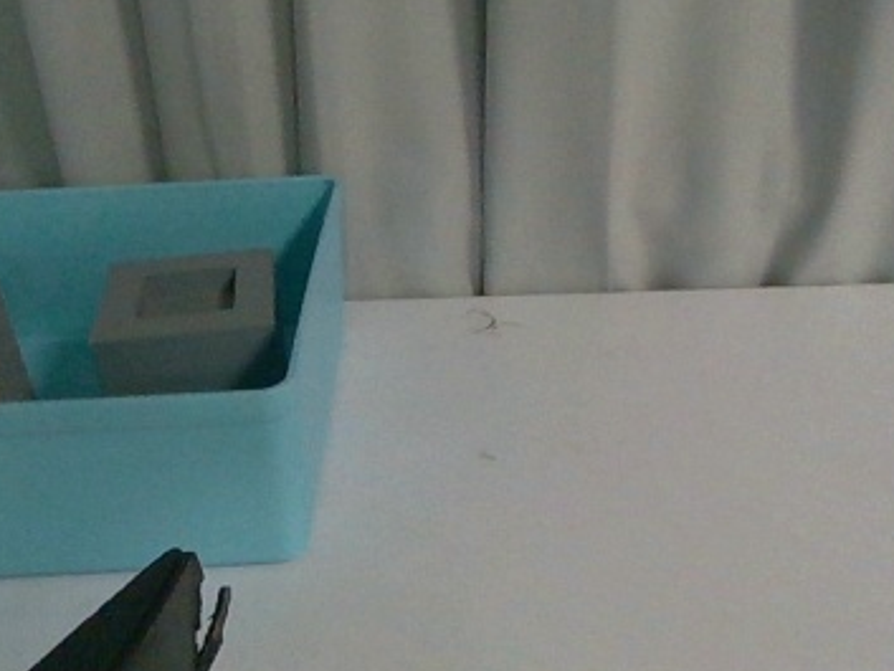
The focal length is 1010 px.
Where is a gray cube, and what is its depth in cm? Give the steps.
Pixel: (186, 325)
Edges: (93, 331), (275, 316)
Size in pixels = √((275 − 93)² + (331 − 316)²) = 183 px
Real size ≈ 8.8 cm
Distance from the camera = focal length × real size / size in pixels = 1010 × 8.8 / 183 = 48.6 cm
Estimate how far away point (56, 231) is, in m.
0.62
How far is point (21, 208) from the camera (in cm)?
61.4
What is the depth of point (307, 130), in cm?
61.7
